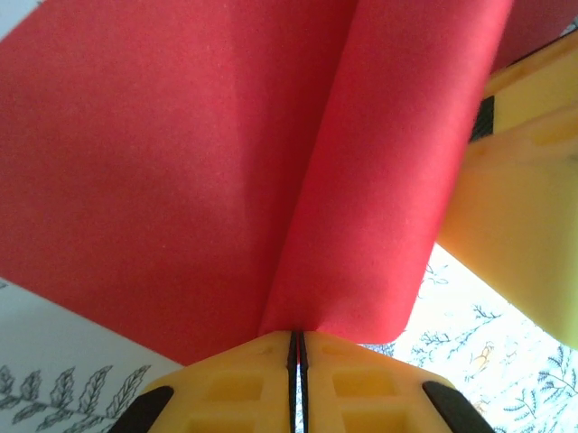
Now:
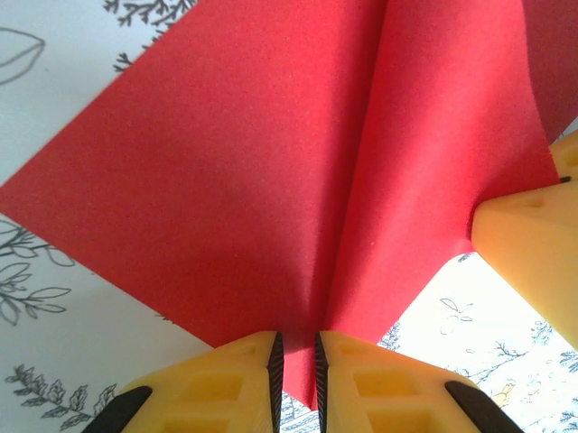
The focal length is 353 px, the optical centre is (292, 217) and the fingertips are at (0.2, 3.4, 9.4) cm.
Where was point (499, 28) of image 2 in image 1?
out of view
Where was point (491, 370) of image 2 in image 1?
[470, 333]
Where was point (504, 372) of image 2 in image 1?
[482, 334]
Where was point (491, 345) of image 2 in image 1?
[469, 308]
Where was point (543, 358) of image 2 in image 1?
[518, 319]
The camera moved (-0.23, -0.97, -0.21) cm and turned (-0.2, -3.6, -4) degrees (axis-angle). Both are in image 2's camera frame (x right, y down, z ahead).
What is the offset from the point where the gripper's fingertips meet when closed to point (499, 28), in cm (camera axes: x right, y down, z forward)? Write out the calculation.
Same point in image 1: out of view, so can't triangulate
Estimated depth ≈ 8.1 cm
Right of the camera = (x - centre x) × depth / focal length = (499 - 292) × 8.1 / 353 = 4.7 cm
Down from the camera = (y - centre y) × depth / focal length = (28 - 217) × 8.1 / 353 = -4.3 cm
Offset = (right, down, depth) - fingertips = (4.7, -4.3, 8.1) - (0.2, 3.4, 9.4) = (4.5, -7.7, -1.3) cm
Between the fingers? no
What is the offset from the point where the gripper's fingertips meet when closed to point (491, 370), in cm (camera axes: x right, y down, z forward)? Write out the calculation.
Same point in image 1: (470, 333)
Lens distortion: small
Corrected for the turn = (470, 333) rotated by (0.2, 3.6, 4) degrees = (490, 349)
Parallax in y = 349 - 370 = -21 px
Pixels from centre = 349 - 217 = 132 px
Depth = (focal length × move down - pixels from centre × move ahead) / parallax = (353 × (-0.97) - 132 × (-0.21)) / (-21) = (-342.41 - (-27.72)) / (-21) = -314.69 / (-21) = 15.0 cm
Right of the camera ≈ 8.6 cm
Down from the camera ≈ 6.6 cm
Offset = (right, down, depth) - fingertips = (8.6, 6.6, 15.0) - (0.2, 3.4, 9.4) = (8.4, 3.2, 5.6) cm
Between the fingers? no
